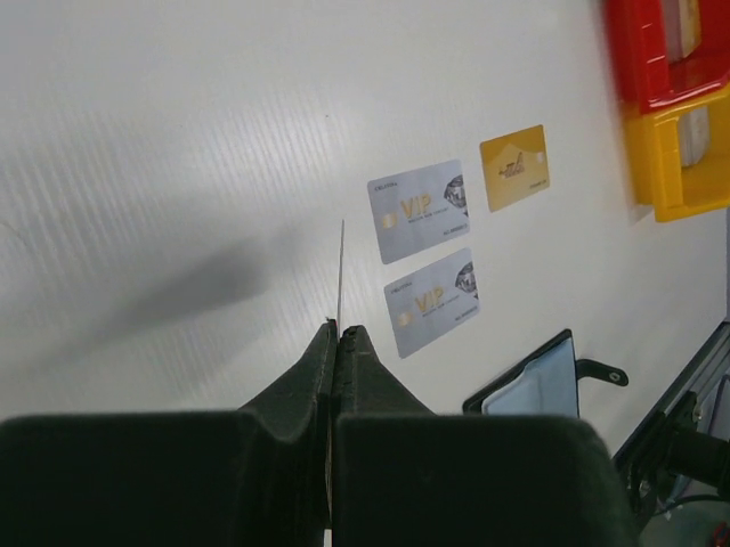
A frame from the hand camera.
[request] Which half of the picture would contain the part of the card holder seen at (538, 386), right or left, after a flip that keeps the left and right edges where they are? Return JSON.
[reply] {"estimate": "right"}
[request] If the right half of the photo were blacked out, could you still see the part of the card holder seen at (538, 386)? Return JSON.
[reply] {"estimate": "no"}
